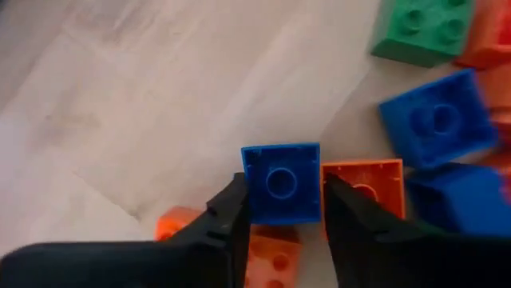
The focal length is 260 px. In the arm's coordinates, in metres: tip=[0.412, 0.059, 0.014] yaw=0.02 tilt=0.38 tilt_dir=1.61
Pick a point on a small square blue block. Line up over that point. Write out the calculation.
Small square blue block: pixel (281, 182)
Where the gripper would land: (281, 191)
Gap right in the image ~ -0.001 m
Gap up in the image ~ 0.005 m
Image right, in the arm's axes = (cos(yaw), sin(yaw)) = (cos(0.02), sin(0.02)) = (1.000, 0.020)
Image up, in the arm's axes = (-sin(yaw), cos(yaw)) = (-0.020, 1.000)
Move = gap right * image right + gap up * image up = -0.001 * (1.000, 0.020) + 0.005 * (-0.020, 1.000) = (-0.001, 0.005) m
New position = tip + move = (0.412, 0.059) + (-0.001, 0.005) = (0.411, 0.064) m
Length of the move = sqrt((-0.001)**2 + 0.005**2) = 0.005 m
Lined up already (within 0.02 m)? 0.005 < 0.02, so yes
